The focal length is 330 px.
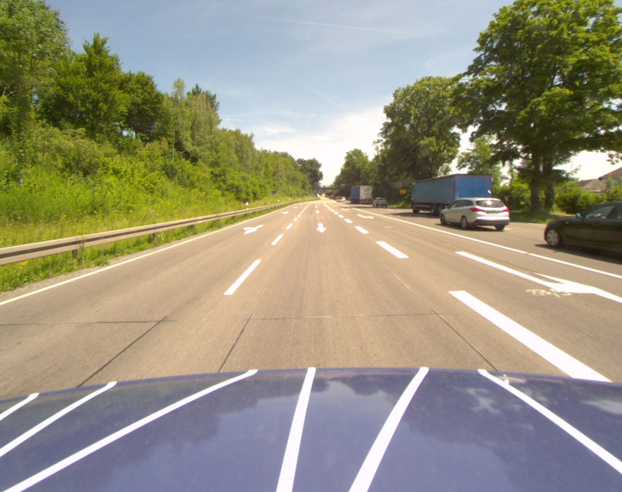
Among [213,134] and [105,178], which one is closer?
[105,178]

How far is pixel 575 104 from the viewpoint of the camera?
1995cm

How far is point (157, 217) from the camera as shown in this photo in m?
19.2

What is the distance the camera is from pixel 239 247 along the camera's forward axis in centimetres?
1187

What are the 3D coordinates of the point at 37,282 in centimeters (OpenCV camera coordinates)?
(-570, 72, 710)

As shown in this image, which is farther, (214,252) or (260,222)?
(260,222)

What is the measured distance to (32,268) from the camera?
24.7ft

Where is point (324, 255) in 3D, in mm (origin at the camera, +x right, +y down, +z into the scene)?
(383, 242, 9679)

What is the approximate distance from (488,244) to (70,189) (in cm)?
1867

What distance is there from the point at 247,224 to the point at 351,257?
13.8m

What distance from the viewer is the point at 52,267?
24.7ft

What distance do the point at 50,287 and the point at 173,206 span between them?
59.9 feet

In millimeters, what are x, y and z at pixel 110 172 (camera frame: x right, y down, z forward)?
(-13904, -5130, 22566)

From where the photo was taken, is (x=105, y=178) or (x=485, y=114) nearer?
(x=105, y=178)

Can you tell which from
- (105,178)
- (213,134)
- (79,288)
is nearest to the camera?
(79,288)

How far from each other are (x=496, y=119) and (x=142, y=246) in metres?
24.4

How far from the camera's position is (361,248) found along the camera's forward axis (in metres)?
10.8

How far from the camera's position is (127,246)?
10396 millimetres

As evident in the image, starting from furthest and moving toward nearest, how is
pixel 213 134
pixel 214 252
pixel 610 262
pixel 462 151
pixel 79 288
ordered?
pixel 213 134 > pixel 462 151 > pixel 214 252 > pixel 610 262 > pixel 79 288

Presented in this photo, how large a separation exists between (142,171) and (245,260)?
68.0ft

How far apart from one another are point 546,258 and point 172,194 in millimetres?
28013

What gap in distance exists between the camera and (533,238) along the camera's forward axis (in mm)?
12392

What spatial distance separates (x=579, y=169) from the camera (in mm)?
29013
